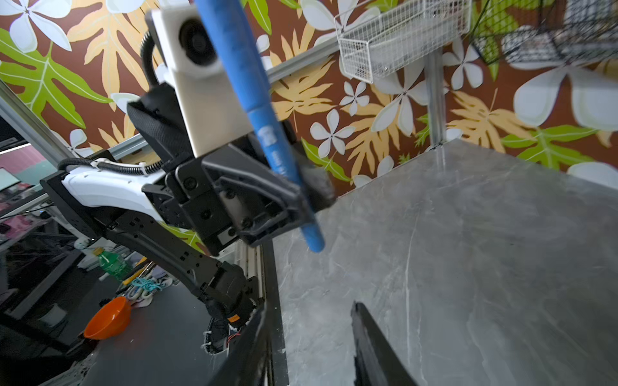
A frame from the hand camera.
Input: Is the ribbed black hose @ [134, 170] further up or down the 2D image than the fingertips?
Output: Up.
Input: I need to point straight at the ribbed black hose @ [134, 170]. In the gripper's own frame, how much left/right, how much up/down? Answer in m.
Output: Left: 0.248 m, down: 0.023 m.
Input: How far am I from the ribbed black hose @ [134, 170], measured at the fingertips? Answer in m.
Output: About 0.334 m.
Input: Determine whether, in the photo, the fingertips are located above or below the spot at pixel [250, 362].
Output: Above.
